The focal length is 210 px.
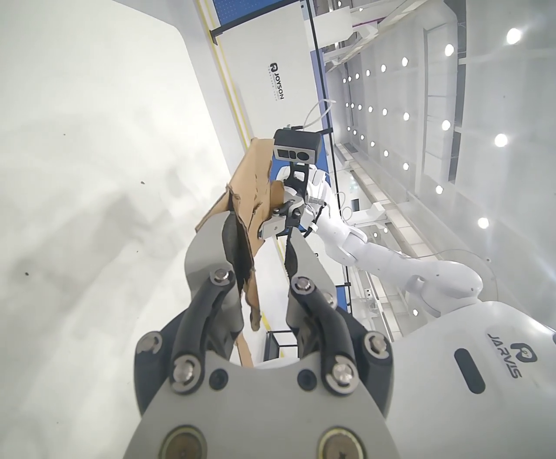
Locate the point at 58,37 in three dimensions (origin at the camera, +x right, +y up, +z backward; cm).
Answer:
(-23.8, 22.5, -20.2)

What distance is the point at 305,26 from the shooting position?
7.299ft

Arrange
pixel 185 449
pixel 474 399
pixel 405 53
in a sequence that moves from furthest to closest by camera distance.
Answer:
pixel 405 53
pixel 474 399
pixel 185 449

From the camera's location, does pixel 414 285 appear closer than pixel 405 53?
Yes

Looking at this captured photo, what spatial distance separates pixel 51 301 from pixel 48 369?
60mm

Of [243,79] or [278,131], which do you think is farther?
[243,79]

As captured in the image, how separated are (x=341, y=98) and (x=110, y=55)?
7868mm

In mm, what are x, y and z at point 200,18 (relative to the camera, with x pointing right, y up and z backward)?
(-712, 2327, -2096)

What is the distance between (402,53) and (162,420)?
686.4 cm

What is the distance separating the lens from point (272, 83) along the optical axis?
8.199 ft

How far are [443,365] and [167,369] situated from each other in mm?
452

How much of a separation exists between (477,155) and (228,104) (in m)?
4.381

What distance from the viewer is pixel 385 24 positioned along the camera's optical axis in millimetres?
4199

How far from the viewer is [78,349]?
19.4cm

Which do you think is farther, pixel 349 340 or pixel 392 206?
pixel 392 206

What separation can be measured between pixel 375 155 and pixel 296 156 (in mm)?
7495

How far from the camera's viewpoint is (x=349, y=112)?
663.4cm

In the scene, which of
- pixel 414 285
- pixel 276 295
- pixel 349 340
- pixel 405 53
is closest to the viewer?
pixel 349 340

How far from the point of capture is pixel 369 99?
6023 mm

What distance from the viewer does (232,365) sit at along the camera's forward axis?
0.200 ft

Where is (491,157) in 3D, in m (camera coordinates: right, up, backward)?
(3.826, 1.288, -3.218)

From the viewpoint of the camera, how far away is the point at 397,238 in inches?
217.48

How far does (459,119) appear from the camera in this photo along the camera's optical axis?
362.1 cm
